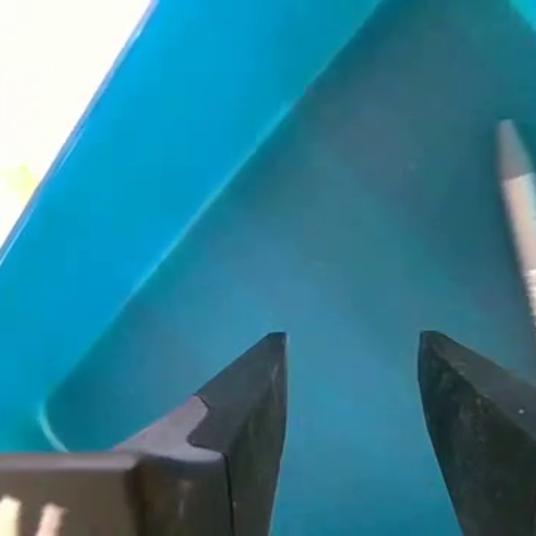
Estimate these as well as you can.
sideways move needed to align with the blue bin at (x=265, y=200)?
Answer: 26 millimetres to the left
How far do I shift left or right to line up with the grey crayon?
Answer: 42 millimetres to the right
How much higher or lower than the tool line is the blue bin, as seen by the wrist camera?
Answer: 23 millimetres up
The grey crayon: still ahead of the fingertips after they advance 10 millimetres in the direction they face? Reply YES or NO.
Answer: YES
How far into the scene is the blue bin, counting from the camera?
Answer: 149 millimetres
